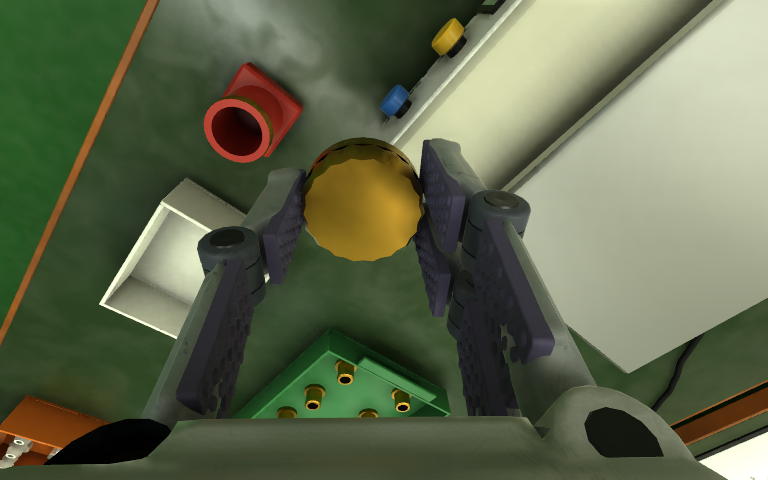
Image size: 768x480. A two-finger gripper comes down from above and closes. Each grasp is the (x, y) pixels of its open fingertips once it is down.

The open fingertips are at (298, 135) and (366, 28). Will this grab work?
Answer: No

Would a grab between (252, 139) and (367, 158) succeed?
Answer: No

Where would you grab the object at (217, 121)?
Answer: [[208, 85], [291, 147]]

